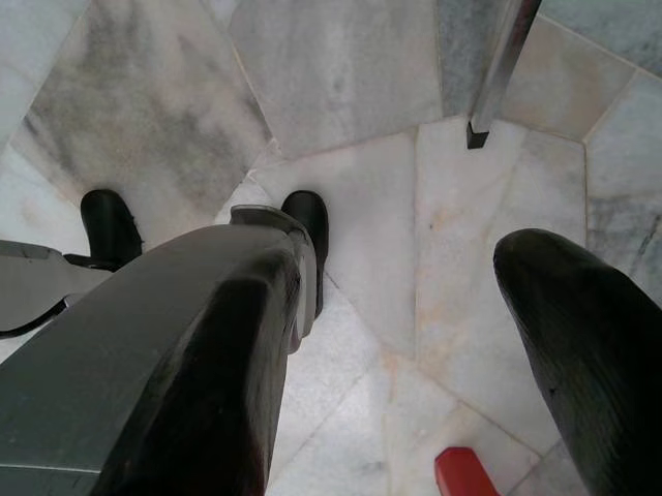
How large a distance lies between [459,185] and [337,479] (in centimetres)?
50.4

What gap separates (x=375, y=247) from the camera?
614 millimetres

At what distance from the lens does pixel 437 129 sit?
1.912 feet

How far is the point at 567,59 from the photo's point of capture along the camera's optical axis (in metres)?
0.565

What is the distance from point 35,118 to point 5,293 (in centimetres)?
35.1

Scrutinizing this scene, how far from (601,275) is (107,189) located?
66.0 centimetres

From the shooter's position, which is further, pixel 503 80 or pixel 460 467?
pixel 460 467

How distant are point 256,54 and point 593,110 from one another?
46.9 centimetres

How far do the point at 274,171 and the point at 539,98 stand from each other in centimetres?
37.9

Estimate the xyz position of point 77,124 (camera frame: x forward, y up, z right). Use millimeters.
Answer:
(595, 169, -362)

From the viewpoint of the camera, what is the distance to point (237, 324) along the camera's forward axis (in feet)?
0.211

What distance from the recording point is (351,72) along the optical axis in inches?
22.50

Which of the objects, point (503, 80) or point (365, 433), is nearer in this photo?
point (503, 80)

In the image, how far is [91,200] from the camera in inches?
23.42

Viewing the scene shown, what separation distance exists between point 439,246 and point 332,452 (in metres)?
0.369

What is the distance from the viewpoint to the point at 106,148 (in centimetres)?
59.9

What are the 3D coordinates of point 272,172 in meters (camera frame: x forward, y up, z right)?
(0.599, 0.101, -0.084)

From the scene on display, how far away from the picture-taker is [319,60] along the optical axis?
0.570m

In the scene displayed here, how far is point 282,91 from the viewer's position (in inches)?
22.78

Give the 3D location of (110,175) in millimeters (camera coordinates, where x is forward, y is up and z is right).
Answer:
(606, 99, -321)

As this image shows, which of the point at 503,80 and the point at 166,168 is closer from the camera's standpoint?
the point at 503,80
